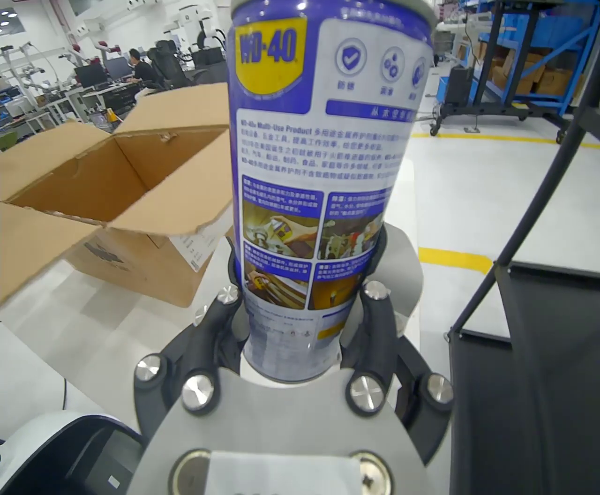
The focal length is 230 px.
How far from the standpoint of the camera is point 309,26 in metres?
0.051

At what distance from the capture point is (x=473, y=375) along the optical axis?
2.228ft

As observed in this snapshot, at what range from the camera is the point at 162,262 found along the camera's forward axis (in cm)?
26.5

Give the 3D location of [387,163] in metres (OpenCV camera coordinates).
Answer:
(0.030, -0.023, 0.069)

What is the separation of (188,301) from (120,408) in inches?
5.48

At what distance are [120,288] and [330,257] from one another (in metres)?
0.420

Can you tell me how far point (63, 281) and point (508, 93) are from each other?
9.743 feet

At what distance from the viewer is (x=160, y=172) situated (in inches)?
18.37

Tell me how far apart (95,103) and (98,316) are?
554.0 cm

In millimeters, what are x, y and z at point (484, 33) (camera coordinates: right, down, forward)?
(1691, -1795, 1703)

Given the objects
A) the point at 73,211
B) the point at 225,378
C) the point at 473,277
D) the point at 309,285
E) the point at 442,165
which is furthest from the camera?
the point at 442,165

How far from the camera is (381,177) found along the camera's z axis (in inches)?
2.80

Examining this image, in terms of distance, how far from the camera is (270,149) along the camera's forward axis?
0.065 metres

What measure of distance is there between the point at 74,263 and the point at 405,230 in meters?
0.567

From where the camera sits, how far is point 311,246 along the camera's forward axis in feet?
0.254

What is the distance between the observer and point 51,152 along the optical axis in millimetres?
383

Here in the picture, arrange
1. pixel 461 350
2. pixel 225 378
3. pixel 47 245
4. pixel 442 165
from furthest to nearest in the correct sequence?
pixel 442 165 > pixel 461 350 > pixel 47 245 > pixel 225 378

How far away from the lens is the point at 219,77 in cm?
321.3

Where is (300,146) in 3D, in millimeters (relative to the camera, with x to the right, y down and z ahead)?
(2, -26, 62)

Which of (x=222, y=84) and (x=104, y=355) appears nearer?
(x=104, y=355)

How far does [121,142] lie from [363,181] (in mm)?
555

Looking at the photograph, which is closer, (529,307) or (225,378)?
(225,378)

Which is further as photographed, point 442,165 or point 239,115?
point 442,165
